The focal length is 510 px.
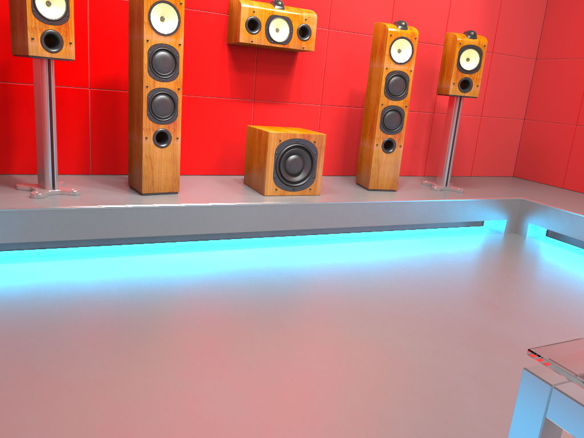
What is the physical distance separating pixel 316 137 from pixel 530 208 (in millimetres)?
1609

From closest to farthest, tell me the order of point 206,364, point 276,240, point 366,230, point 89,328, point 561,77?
1. point 206,364
2. point 89,328
3. point 276,240
4. point 366,230
5. point 561,77

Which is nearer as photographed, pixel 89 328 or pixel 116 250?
pixel 89 328

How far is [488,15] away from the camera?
392 cm

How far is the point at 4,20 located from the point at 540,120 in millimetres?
3921

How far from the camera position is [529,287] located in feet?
8.21

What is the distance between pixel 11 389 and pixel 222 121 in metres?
2.20

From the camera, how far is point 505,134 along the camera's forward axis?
4.33m

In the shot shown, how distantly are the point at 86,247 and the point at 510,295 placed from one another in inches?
81.2

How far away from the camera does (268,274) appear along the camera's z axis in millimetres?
2368

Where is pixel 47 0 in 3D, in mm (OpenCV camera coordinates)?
(-1088, -969, 2247)

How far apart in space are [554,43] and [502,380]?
3452mm

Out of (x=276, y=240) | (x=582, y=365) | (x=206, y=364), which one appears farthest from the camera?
(x=276, y=240)

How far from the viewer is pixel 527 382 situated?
0.37 metres

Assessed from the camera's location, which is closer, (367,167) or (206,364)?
(206,364)

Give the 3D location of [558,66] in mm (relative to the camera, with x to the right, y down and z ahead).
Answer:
(2140, -1227, 4068)

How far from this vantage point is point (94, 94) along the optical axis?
2905 mm

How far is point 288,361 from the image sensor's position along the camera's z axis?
1636mm

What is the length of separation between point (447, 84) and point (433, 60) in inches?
22.1

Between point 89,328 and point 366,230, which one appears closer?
point 89,328

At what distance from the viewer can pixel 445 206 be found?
10.5ft

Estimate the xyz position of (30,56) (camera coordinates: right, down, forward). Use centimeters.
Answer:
(-115, -72, 223)

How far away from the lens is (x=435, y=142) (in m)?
4.03
